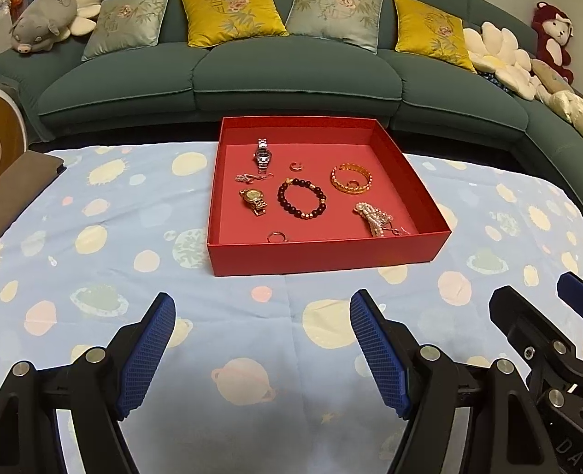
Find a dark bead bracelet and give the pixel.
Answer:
[301,199]

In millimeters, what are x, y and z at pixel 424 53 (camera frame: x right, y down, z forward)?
(620, -801, 987)

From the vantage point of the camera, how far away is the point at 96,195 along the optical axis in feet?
1.07

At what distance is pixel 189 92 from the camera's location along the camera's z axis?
79.5 centimetres

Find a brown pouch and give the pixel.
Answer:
(10,197)

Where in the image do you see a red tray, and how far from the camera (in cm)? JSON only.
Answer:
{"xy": [327, 258], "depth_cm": 26.4}

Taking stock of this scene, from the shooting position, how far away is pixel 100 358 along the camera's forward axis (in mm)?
65

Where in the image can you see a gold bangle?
(351, 179)

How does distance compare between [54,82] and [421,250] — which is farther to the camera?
[54,82]

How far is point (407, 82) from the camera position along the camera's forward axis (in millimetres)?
829

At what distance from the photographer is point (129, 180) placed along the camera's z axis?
35.1 cm

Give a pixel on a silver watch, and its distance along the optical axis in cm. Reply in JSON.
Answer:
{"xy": [262, 155], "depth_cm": 38.3}

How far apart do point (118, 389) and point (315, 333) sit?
0.20 m

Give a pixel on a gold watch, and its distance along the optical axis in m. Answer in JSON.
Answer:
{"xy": [255, 199], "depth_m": 0.318}

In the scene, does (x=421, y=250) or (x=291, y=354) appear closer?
(x=291, y=354)

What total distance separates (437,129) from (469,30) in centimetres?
81.6

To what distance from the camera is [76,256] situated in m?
0.26

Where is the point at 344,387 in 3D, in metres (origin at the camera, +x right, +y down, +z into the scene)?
(0.046, 0.123, 0.209)

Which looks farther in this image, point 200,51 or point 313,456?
point 200,51

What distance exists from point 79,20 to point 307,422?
5.504 ft

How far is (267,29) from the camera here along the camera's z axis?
0.95 meters

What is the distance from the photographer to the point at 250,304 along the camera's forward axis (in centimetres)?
25.2

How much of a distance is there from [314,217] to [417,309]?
154 mm
